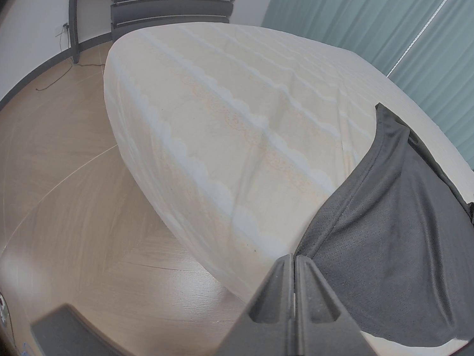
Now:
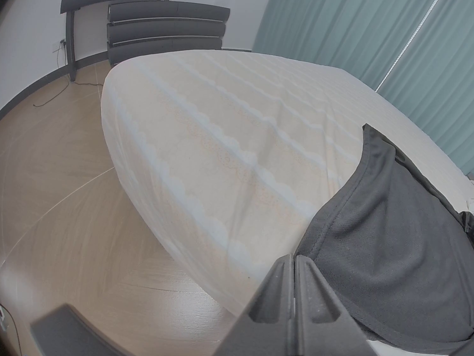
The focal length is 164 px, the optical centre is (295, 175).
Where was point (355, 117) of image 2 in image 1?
[368, 96]
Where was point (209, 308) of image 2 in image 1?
[210, 288]
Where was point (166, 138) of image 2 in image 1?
[169, 99]
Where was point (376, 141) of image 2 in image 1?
[390, 121]
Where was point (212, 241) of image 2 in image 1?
[215, 208]
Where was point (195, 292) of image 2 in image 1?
[196, 271]
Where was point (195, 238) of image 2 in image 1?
[197, 205]
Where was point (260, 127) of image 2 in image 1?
[272, 93]
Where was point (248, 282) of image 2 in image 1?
[254, 256]
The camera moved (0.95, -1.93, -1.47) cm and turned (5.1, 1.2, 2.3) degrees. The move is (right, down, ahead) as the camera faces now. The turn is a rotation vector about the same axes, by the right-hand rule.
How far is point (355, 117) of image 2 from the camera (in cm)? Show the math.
Match in image 1: (368, 96)
Lens distortion: too large to triangulate
Depth ≈ 42.0 cm
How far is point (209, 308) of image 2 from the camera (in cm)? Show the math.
Match in image 1: (210, 288)
Lens distortion: too large to triangulate
Depth ≈ 34.1 cm
